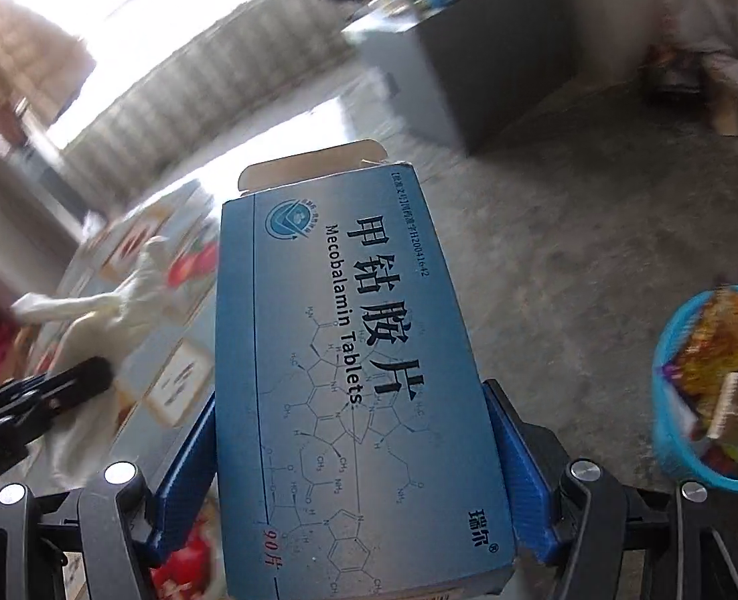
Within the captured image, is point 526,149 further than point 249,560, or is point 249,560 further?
point 526,149

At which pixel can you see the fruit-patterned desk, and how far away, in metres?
[174, 380], 0.302 metres

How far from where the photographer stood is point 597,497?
6.6 cm

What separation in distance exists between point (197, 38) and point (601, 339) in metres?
2.319

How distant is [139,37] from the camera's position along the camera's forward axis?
1678mm

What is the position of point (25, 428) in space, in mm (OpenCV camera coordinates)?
(-152, 60, 130)

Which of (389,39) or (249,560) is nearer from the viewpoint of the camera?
(249,560)

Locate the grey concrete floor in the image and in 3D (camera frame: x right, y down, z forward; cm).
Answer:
(588,219), at (47.2, -16.8, 78.7)

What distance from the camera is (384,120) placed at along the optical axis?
1.409 metres

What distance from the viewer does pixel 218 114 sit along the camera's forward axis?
7.071 ft

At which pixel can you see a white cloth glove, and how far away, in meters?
[107,313], 0.183 meters

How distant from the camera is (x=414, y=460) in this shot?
3.57 inches

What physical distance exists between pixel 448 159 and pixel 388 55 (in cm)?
34.1

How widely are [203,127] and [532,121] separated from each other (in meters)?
1.926

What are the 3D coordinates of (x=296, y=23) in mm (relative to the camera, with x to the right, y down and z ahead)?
(-388, -1523, 1888)

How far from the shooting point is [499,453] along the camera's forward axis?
0.095 meters

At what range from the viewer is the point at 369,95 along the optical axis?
161.3cm

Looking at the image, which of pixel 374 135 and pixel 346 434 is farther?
pixel 374 135

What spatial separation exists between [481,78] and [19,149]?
1.937 m

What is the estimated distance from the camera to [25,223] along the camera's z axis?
1.117m
